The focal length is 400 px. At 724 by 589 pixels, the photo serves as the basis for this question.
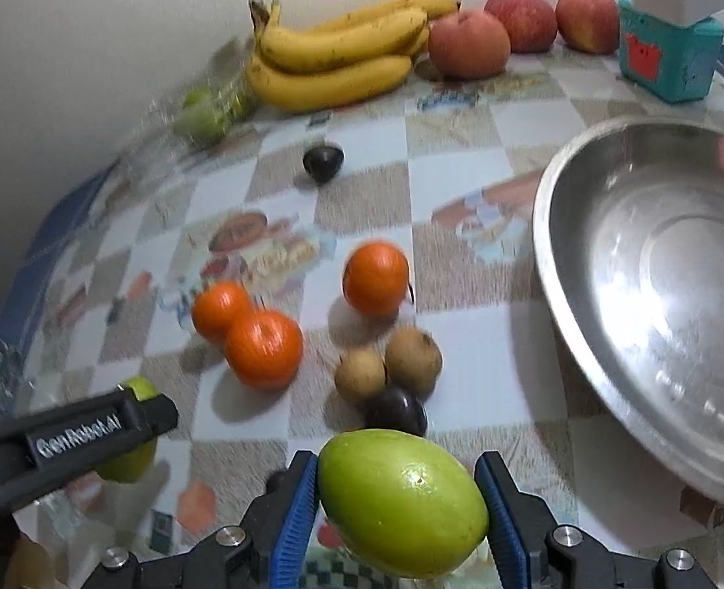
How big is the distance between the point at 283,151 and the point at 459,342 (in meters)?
0.239

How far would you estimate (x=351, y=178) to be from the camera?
278 millimetres

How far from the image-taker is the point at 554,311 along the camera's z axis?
0.144m

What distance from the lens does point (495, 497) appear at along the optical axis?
0.275 feet

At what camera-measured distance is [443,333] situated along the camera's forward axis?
7.56 inches

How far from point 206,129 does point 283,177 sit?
154 mm

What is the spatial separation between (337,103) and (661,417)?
349 mm

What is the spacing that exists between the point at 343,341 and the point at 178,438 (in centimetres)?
11.8

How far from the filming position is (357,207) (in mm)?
260

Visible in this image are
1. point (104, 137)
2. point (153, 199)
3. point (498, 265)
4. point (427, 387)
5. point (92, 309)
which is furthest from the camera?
point (104, 137)

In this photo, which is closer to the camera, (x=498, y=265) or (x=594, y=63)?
(x=498, y=265)

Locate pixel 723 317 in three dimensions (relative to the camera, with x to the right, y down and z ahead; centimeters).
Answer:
(18.6, 0.2, 14.3)

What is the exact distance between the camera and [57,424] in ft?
0.261

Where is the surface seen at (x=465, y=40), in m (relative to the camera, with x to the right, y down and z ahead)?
(0.081, -0.220, 0.280)

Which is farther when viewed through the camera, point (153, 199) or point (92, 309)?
point (153, 199)

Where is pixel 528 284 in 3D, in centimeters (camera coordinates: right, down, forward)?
(8.4, -0.7, 19.1)

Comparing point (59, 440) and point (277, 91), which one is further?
point (277, 91)

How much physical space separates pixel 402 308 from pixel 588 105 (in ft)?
0.760

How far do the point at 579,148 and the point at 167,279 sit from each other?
0.998 feet

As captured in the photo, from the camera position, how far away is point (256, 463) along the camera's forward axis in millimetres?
186

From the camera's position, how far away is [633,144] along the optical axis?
0.633 feet

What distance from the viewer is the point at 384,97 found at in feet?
1.105

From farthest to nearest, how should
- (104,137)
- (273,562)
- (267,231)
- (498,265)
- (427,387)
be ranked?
1. (104,137)
2. (267,231)
3. (498,265)
4. (427,387)
5. (273,562)
